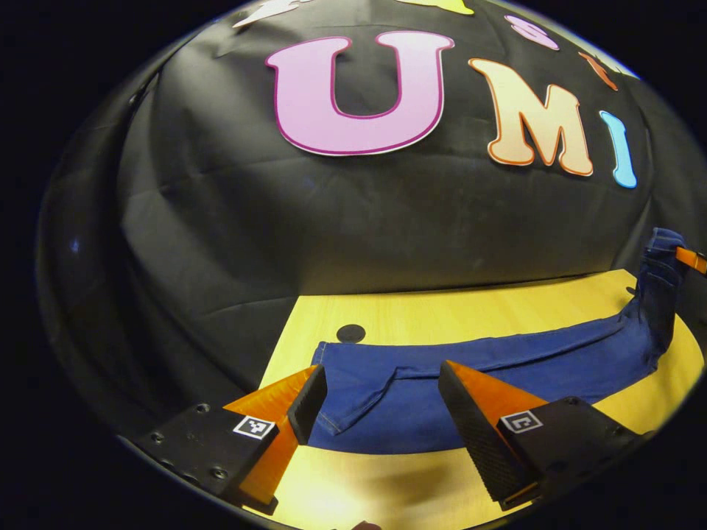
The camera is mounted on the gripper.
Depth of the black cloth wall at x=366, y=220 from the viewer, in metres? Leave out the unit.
0.410

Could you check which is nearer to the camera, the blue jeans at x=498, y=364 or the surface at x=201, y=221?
blue jeans at x=498, y=364

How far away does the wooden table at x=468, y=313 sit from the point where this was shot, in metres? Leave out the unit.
0.420

